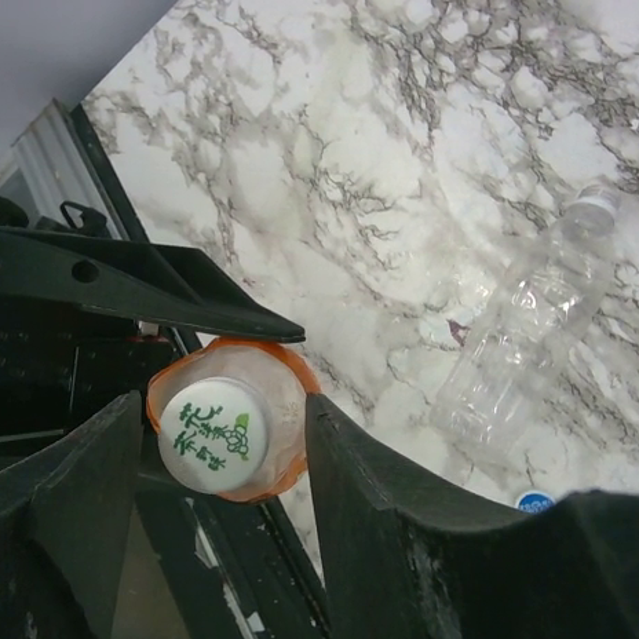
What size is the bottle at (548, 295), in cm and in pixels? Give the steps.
Physical size ≈ 21.2 cm
Edge pixels: (459, 440), (614, 191)
Size in the image = √((614 − 459)² + (440 − 191)²) = 293 px
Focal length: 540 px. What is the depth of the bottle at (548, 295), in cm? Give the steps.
Depth = focal length × physical size ÷ size in the image = 540 × 21.2 ÷ 293 = 39.1 cm
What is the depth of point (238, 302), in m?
0.21
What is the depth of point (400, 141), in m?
0.49
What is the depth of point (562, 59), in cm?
43.1
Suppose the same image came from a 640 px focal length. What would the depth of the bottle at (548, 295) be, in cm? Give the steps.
Depth = focal length × physical size ÷ size in the image = 640 × 21.2 ÷ 293 = 46.3 cm
